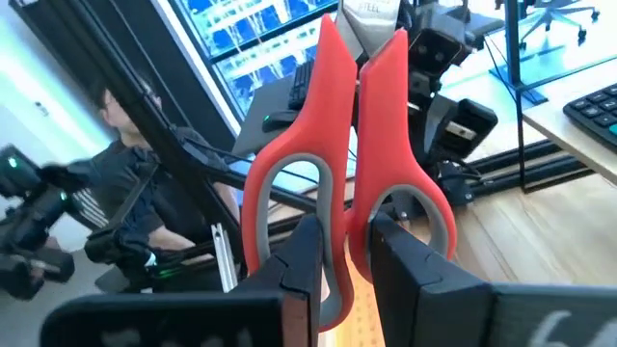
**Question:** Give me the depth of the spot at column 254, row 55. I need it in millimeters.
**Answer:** Approximately 2954 millimeters.

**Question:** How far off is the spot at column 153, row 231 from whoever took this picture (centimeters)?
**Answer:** Close to 69 centimeters.

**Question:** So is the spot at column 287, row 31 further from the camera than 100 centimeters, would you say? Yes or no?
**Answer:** yes

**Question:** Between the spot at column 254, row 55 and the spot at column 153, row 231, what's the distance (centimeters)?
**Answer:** Around 260 centimeters, point to point.

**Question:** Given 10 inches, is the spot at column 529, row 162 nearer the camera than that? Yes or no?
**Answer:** no

